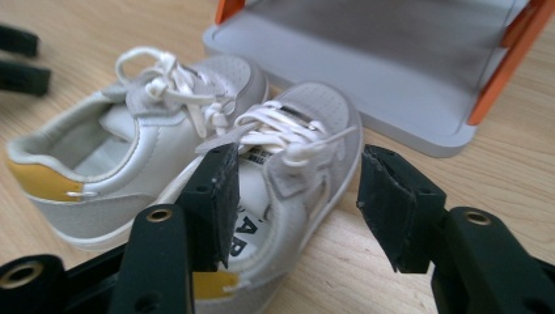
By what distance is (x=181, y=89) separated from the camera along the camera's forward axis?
0.143 m

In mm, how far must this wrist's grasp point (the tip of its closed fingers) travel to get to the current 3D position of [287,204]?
17

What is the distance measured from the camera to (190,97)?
0.471ft

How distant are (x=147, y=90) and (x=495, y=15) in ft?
1.077

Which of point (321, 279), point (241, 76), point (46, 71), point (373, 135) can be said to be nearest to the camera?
point (321, 279)

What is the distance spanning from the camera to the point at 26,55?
0.262m

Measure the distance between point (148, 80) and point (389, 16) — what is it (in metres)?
0.243

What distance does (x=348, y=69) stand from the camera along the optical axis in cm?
23.3

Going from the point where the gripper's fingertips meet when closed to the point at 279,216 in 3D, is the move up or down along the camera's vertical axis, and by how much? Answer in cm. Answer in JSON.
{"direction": "down", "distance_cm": 1.8}

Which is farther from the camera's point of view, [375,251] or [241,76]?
[241,76]

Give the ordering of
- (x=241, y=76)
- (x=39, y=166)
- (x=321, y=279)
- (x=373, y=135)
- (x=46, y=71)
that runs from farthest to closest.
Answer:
1. (x=46, y=71)
2. (x=373, y=135)
3. (x=241, y=76)
4. (x=321, y=279)
5. (x=39, y=166)

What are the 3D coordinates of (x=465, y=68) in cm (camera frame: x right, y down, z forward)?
(15.4, -7.2, 23.1)

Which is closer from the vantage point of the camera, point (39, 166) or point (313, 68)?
point (39, 166)

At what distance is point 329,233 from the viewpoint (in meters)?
0.166

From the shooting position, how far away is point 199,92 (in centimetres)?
15.3

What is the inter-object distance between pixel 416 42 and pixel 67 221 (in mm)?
285

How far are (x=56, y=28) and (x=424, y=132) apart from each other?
356 millimetres

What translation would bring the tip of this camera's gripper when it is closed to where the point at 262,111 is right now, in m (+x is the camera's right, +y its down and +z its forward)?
(-0.016, -0.029, 0.033)

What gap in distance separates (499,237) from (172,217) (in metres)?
0.072

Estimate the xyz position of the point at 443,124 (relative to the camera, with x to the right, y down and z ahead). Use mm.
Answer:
(116, -22, 197)

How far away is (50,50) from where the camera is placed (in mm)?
266

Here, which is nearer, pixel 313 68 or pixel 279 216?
pixel 279 216

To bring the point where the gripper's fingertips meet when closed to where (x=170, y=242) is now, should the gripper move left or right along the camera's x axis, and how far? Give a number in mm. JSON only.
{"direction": "left", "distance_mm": 30}

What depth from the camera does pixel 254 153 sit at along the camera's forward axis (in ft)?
0.444

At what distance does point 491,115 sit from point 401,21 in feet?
0.400

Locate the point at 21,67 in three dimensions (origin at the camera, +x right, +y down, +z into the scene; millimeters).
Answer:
(-193, -68, 214)

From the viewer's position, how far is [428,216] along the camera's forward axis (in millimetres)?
73
